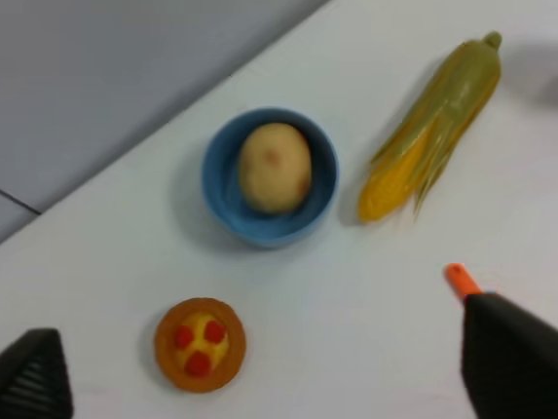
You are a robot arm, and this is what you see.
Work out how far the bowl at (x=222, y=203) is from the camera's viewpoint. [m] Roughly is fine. Maybe 0.50 m.
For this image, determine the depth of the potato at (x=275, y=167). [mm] 454 mm, roughly.
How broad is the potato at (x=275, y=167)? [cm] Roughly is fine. Somewhere near 6 cm.
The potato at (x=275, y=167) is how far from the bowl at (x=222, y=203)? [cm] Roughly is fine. Approximately 7 cm.
